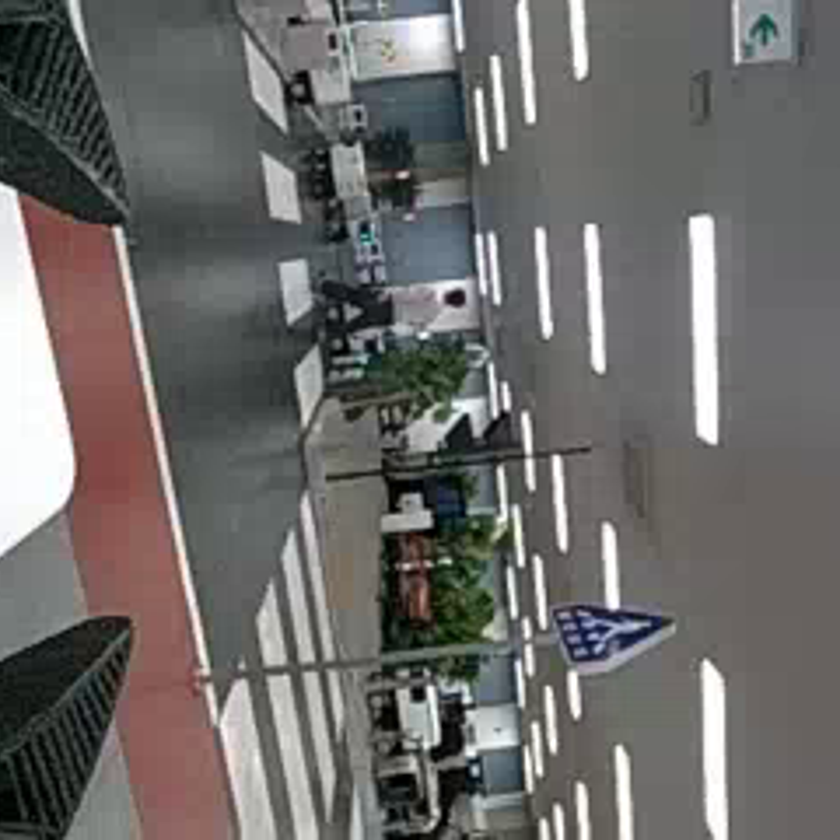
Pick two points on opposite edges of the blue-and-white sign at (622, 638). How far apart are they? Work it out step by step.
True size ≈ 42.7 cm
Opposite edges: (558, 638), (663, 638)
Size in pixels = 663 - 558 = 105 px
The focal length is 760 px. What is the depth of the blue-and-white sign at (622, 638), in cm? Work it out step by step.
Distance = focal length * true size / size in pixels = 760 * 42.7 / 105 = 309.1 cm
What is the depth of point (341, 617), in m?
7.625
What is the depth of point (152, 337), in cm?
336.9
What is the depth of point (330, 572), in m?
7.313
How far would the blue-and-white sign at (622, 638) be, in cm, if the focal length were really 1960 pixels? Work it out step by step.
Distance = focal length * true size / size in pixels = 1960 * 42.7 / 105 = 797.1 cm
